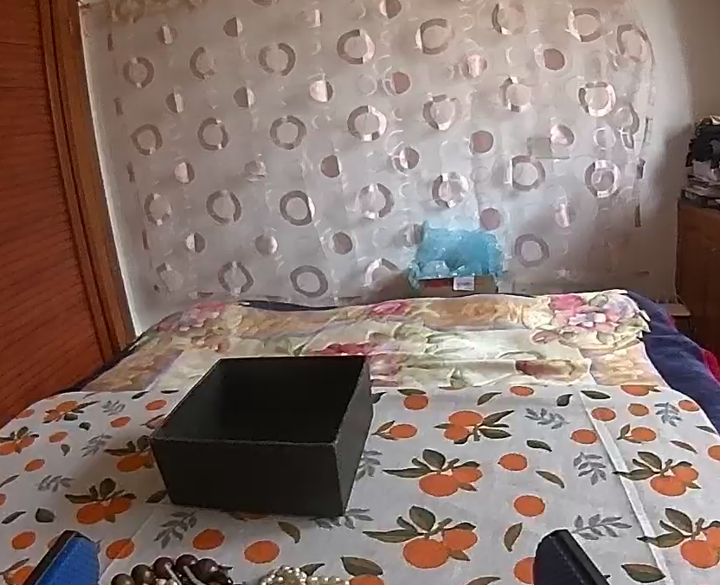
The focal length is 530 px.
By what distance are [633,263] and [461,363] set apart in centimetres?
131.3

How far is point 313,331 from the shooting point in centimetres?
145.7

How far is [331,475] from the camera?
0.303 meters

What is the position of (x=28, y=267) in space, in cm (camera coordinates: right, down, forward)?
(-79.0, -9.1, 110.9)

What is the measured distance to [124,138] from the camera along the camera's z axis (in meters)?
2.198

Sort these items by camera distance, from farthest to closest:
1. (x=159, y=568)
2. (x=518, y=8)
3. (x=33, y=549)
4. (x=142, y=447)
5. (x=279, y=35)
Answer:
(x=279, y=35) > (x=518, y=8) > (x=142, y=447) > (x=33, y=549) > (x=159, y=568)

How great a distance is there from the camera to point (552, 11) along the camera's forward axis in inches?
72.38

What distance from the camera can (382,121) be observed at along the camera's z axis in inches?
82.14

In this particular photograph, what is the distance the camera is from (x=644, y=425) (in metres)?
0.376

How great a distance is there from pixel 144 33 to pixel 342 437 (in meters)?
2.343

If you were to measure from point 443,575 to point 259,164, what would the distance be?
6.875 feet

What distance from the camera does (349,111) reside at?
208.2 centimetres

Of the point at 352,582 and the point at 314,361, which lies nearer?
the point at 352,582

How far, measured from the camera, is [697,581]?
220 mm

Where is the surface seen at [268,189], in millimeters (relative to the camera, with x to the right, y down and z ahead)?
(-376, -439, 2205)

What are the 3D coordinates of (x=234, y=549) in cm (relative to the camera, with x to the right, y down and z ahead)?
(-7.6, 15.5, 29.1)

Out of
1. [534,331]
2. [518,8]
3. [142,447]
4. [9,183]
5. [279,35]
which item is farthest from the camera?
[279,35]

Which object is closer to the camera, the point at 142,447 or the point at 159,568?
the point at 159,568

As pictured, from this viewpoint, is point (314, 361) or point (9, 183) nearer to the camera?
point (314, 361)

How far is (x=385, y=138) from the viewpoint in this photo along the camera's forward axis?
2.104 meters

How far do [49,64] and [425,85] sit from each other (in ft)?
4.524

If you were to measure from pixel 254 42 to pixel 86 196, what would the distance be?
107.8 centimetres

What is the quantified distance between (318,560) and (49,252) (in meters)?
1.226
